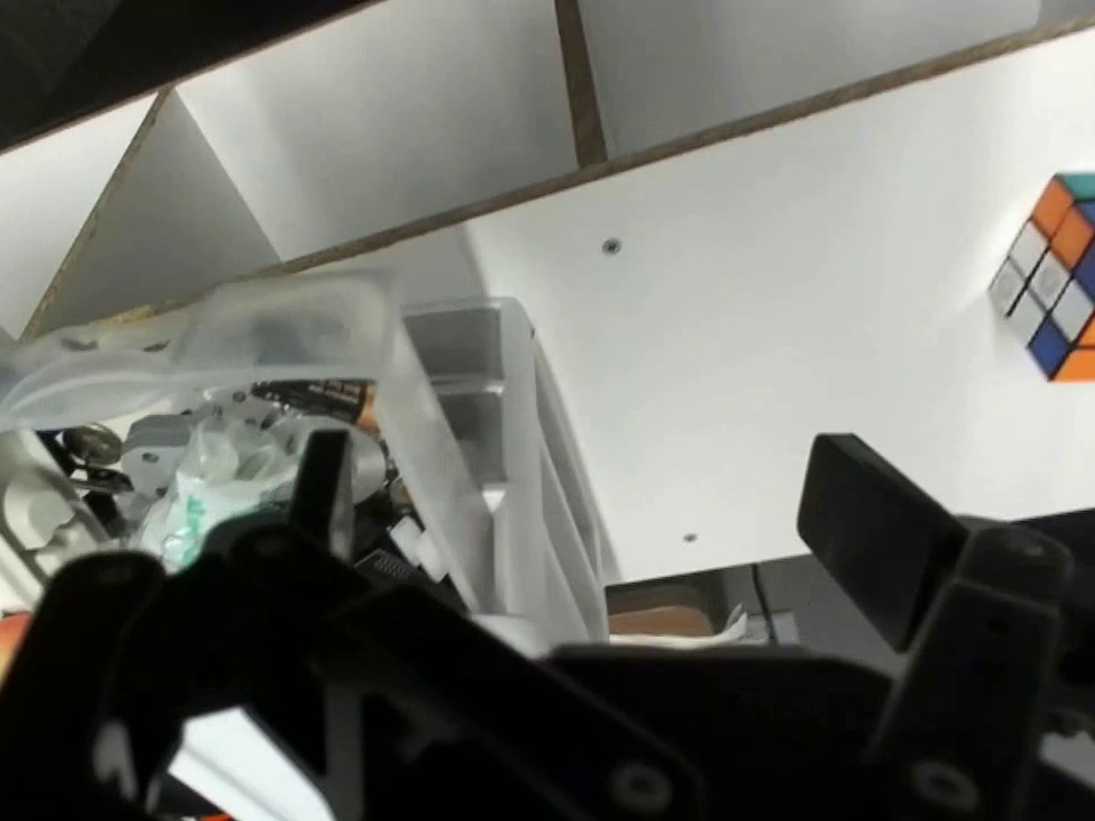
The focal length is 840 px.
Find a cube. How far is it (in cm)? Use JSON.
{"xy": [1072, 289], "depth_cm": 31.2}
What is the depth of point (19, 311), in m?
0.802
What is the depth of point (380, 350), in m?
0.211
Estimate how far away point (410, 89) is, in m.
0.625
